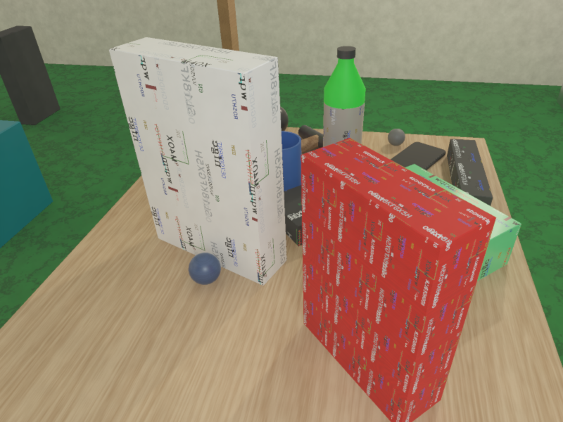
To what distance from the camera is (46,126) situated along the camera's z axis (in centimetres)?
259.0

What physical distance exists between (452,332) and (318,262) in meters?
0.137

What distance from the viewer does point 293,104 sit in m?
2.720

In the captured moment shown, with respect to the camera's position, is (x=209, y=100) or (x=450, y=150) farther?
(x=450, y=150)

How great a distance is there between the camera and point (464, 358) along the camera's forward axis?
47.9cm

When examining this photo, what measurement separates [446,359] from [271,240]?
0.830ft

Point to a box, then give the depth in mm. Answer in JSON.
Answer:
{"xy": [387, 272], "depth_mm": 343}

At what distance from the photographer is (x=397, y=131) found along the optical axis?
2.847ft

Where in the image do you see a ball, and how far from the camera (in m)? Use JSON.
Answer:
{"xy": [396, 137], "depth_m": 0.866}

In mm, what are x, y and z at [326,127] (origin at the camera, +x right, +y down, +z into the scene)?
(79, -146, 764)

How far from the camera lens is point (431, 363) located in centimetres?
37.5

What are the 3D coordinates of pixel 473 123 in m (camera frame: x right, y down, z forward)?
(1.054, -0.480, 2.396)

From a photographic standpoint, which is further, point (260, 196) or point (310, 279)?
point (260, 196)

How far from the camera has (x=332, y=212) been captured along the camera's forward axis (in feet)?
1.253

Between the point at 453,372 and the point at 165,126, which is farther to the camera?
the point at 165,126

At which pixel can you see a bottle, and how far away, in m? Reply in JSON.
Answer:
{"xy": [343, 100], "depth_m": 0.718}

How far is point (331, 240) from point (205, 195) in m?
0.209

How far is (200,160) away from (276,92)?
12.2cm

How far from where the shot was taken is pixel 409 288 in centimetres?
32.6

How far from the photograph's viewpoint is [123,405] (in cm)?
45.0
